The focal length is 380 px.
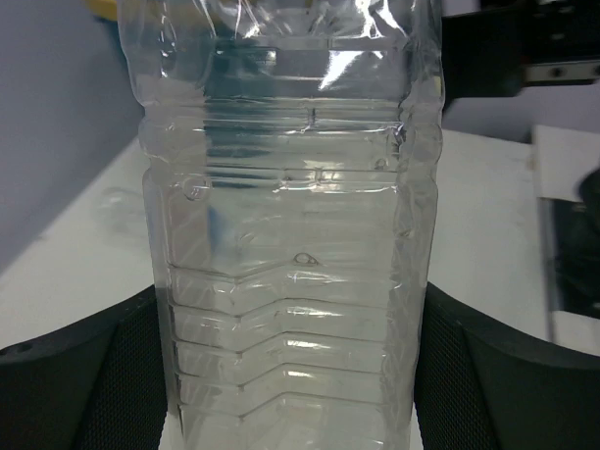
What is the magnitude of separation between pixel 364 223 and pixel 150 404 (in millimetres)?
83

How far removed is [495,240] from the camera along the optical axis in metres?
0.538

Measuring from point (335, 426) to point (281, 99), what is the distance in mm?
107

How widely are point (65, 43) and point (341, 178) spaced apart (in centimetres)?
69.0

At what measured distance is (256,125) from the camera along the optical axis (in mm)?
111

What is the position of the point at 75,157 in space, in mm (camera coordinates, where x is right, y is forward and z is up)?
(-386, 664, 116)

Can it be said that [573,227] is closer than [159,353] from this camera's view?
No

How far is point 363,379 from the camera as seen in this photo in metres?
0.121

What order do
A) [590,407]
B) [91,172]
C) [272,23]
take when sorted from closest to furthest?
1. [590,407]
2. [272,23]
3. [91,172]

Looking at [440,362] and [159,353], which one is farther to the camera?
[159,353]

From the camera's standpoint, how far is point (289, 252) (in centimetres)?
11.7

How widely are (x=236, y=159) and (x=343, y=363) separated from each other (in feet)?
0.234

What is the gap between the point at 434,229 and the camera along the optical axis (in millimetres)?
552

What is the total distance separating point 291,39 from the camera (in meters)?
0.106

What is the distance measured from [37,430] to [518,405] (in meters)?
0.083

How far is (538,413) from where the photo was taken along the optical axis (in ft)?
0.172

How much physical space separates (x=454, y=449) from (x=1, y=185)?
673mm

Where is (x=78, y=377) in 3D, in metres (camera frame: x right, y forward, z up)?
(-0.047, 0.082, -0.033)

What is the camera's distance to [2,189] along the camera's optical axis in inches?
22.09

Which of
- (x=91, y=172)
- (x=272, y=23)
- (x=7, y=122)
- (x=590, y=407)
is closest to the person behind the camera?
(x=590, y=407)

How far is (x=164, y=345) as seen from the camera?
121mm

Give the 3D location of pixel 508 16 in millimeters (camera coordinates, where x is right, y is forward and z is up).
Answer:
(107, 192, 107)

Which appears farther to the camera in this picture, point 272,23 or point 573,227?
point 573,227
